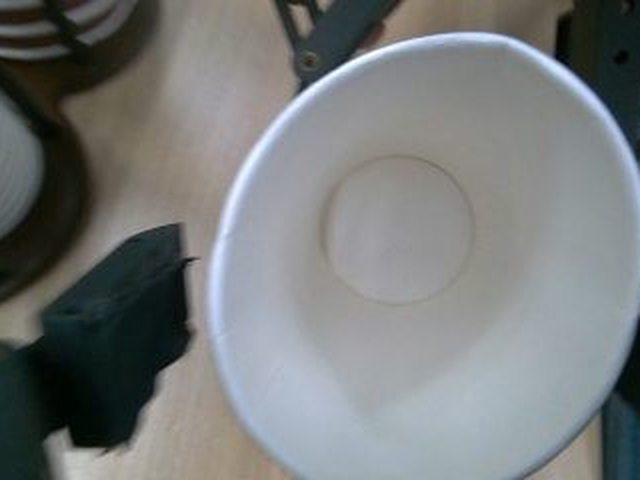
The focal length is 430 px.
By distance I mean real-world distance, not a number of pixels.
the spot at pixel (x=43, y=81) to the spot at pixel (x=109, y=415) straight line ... 183mm
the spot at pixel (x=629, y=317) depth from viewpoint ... 68mm
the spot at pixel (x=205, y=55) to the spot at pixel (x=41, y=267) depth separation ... 44mm
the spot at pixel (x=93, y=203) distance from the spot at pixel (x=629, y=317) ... 192mm
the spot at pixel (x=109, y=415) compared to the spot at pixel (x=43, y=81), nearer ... the spot at pixel (x=109, y=415)
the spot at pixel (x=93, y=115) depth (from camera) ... 199mm
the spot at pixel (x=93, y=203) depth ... 187mm
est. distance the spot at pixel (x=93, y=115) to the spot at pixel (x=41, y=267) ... 74mm
